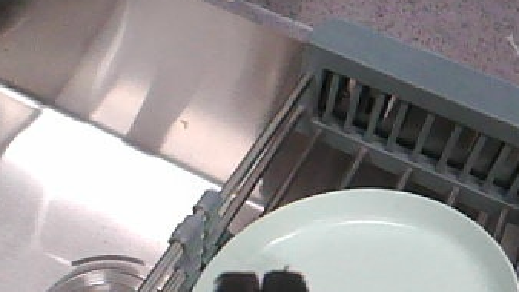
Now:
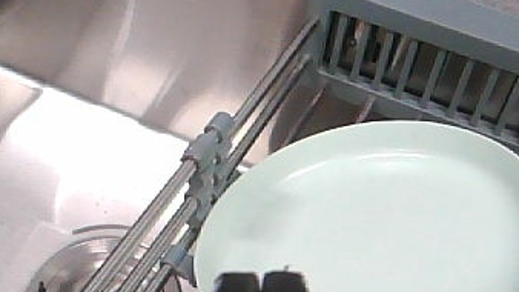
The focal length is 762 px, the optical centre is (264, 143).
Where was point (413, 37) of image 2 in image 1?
[403, 99]
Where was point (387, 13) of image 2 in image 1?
[378, 75]
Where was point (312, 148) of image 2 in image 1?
[301, 211]
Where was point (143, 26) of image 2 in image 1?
[144, 63]
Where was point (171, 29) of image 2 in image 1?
[170, 68]
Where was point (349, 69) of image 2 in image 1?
[343, 120]
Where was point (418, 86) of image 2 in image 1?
[410, 138]
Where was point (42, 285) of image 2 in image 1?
out of view
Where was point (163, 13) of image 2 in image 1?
[163, 53]
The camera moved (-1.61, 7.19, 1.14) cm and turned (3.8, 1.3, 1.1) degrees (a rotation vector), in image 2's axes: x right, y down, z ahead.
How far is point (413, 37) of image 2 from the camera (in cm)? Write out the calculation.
Same point in image 1: (403, 99)
Lens distortion: small
With the camera's turn undone = (403, 99) rotated by (-3.8, -1.3, -1.1) degrees = (385, 147)
Disparity in y = 147 - 37 = 110 px
Pixels from centre = 147 - 143 = 4 px
Depth = (focal length * move down - pixels from centre * move ahead) / disparity = (762 * 7.19 - 4 * 1.14) / 110 = (5478.78 - 4.56) / 110 = 5474.22 / 110 = 49.8 cm
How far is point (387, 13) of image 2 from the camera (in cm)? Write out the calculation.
Same point in image 1: (378, 75)
Lens distortion: small
With the camera's turn undone = (378, 75) rotated by (-3.8, -1.3, -1.1) degrees = (359, 124)
Disparity in y = 124 - 13 = 111 px
Pixels from centre = 124 - 143 = -19 px
Depth = (focal length * move down - pixels from centre * move ahead) / disparity = (762 * 7.19 - (-19) * 1.14) / 111 = (5478.78 - (-21.66)) / 111 = 5500.44 / 111 = 49.6 cm
